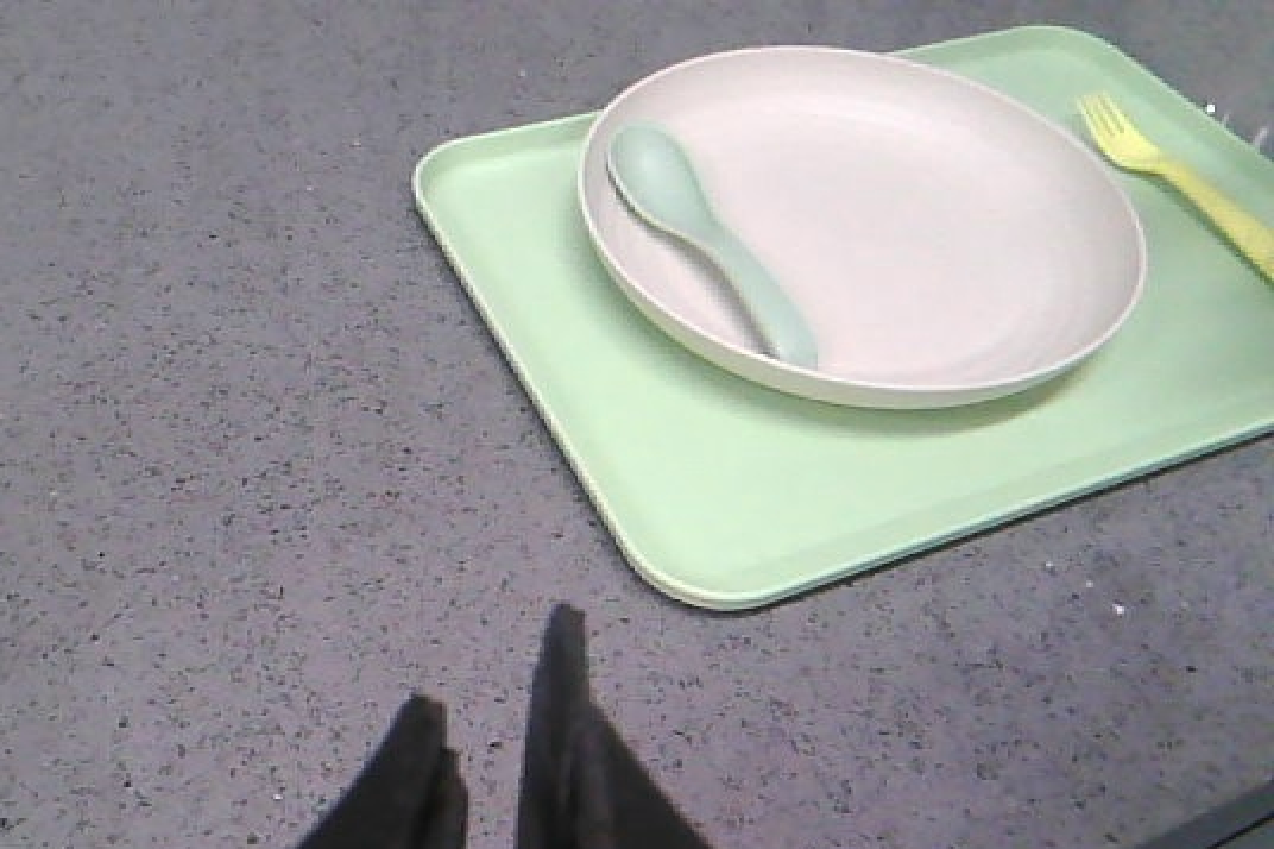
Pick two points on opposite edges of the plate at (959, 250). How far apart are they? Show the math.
True size ≈ 22.2 cm
Opposite edges: (577, 181), (1144, 276)
Size in pixels = sqrt((1144 - 577)^2 + (276 - 181)^2) = 575 px
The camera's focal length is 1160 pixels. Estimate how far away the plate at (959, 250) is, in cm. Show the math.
Depth = focal length * true size / size in pixels = 1160 * 22.2 / 575 = 44.8 cm
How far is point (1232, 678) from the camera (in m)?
0.368
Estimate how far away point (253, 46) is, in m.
0.585
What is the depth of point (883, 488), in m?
0.411
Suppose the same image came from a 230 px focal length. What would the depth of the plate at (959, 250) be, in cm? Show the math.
Depth = focal length * true size / size in pixels = 230 * 22.2 / 575 = 8.9 cm
